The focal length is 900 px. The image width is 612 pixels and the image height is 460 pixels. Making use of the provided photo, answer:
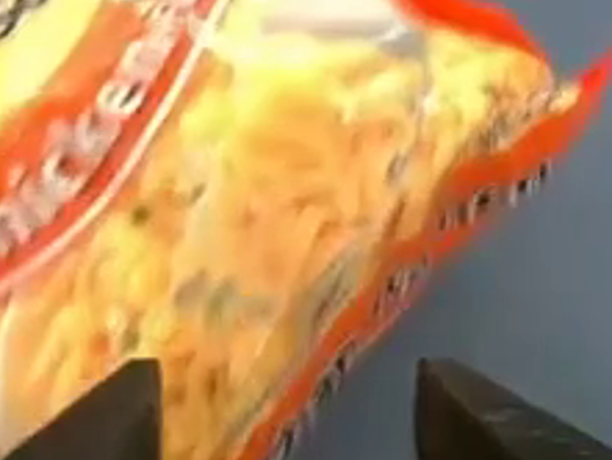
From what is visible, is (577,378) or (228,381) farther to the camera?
(577,378)

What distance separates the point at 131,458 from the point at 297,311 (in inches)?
2.04

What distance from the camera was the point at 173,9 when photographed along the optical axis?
0.458ft

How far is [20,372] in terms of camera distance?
13.0 centimetres

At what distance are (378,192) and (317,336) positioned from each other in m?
0.023

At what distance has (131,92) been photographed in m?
0.134

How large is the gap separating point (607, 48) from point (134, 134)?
0.347 ft

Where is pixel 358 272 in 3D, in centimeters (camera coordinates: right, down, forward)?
(0.7, 0.6, 13.2)

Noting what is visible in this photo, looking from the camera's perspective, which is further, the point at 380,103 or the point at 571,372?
the point at 571,372

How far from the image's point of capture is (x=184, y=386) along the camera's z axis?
12.7 centimetres

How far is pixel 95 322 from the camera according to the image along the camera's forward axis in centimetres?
12.9

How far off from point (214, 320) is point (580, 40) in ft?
0.348

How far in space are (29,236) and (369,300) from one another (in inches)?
2.04

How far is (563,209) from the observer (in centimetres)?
17.9

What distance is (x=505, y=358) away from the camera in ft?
0.558

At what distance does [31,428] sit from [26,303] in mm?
18

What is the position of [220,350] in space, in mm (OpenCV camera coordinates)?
(-12, 17, 127)

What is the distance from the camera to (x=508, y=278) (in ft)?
0.573

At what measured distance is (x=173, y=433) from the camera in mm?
125

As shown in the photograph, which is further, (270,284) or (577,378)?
(577,378)

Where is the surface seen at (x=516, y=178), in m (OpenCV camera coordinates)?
(0.033, -0.008, 0.147)
